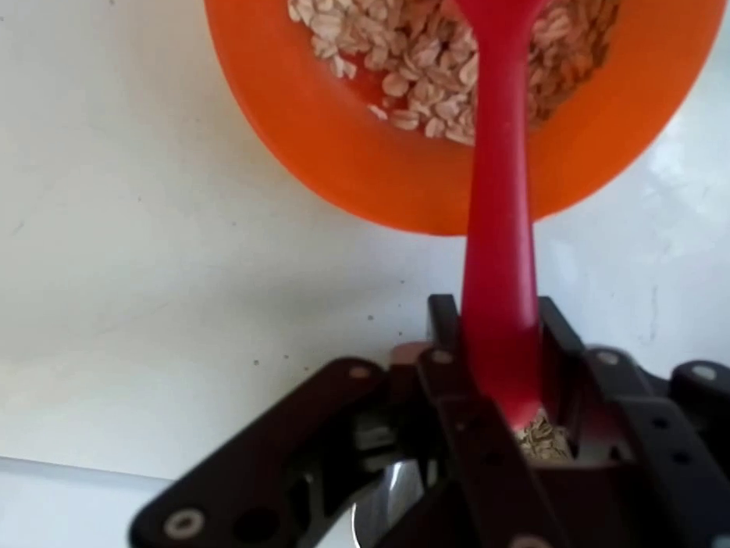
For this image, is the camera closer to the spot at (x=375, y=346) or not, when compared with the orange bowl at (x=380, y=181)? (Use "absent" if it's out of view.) no
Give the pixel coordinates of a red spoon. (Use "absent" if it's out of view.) (x=502, y=162)
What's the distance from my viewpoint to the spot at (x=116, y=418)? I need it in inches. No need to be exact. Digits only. 11
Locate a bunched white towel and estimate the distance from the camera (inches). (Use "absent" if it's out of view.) absent
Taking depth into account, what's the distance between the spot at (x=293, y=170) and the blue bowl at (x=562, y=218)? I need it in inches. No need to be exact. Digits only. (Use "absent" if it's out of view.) absent
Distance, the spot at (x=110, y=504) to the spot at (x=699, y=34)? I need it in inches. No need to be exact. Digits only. 13
